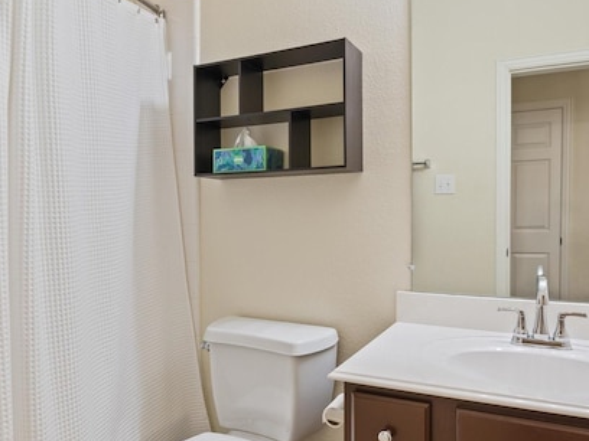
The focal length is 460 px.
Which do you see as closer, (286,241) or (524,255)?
(524,255)

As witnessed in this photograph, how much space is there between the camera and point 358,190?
1586mm

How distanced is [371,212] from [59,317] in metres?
1.02

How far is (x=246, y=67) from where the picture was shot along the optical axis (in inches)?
67.4

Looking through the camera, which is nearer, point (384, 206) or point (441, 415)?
point (441, 415)

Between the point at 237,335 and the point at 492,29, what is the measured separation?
1262mm

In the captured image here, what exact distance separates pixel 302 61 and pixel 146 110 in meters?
0.62

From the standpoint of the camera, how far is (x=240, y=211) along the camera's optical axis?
1.82 m

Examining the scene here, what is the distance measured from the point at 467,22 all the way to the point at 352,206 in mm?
680

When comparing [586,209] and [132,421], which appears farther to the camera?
[132,421]

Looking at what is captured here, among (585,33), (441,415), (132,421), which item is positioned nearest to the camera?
(441,415)

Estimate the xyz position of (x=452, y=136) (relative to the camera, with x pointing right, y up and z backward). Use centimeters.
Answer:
(50, 27, -145)

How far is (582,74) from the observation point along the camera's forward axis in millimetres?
1277

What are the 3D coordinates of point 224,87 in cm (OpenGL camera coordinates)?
(-27, 52, -185)

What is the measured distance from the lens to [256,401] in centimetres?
154

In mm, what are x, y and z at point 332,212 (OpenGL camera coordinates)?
(139, 27, -1633)

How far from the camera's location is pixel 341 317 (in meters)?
1.61

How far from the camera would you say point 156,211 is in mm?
1820

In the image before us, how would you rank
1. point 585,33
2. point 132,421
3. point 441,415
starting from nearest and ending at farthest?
point 441,415 < point 585,33 < point 132,421

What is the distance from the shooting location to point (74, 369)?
1427 millimetres

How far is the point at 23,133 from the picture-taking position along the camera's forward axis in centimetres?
133

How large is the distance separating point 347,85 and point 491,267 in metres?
0.73

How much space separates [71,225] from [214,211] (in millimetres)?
553
